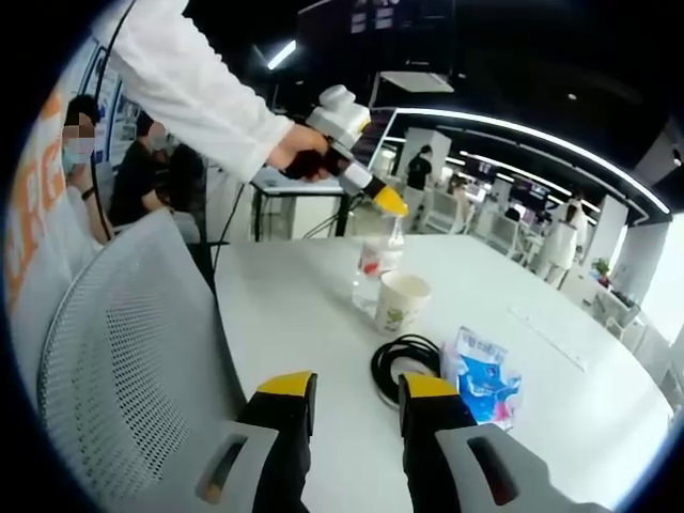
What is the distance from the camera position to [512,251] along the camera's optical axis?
7.323ft

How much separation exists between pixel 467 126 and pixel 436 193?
126.98 inches

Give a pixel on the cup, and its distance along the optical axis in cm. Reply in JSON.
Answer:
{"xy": [400, 304], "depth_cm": 28.7}

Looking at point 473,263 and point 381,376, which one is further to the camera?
point 473,263

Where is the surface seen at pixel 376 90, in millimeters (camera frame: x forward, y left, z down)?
(547, -74, -552)

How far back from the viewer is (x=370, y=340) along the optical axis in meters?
0.307

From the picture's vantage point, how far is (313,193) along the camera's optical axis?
0.480 meters

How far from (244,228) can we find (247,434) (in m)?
1.742

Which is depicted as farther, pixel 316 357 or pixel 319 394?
pixel 316 357

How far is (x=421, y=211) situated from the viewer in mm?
3423

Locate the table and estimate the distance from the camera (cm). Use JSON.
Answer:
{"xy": [310, 321], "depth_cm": 31.7}

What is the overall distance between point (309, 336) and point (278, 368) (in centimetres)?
6.9

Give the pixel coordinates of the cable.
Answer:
(401, 363)

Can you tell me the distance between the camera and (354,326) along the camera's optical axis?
1.070 feet

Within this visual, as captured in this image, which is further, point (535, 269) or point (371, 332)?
point (535, 269)

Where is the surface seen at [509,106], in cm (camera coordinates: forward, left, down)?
(220.8, -244.5, -250.9)

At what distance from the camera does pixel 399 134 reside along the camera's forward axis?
489.1 centimetres

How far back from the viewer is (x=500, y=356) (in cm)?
27.8

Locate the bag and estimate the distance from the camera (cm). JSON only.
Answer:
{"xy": [483, 374], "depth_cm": 23.6}

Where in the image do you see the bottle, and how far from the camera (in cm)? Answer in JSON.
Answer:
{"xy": [378, 262], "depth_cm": 32.2}

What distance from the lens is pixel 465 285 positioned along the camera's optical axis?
539 mm

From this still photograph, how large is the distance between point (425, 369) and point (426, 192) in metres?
3.437
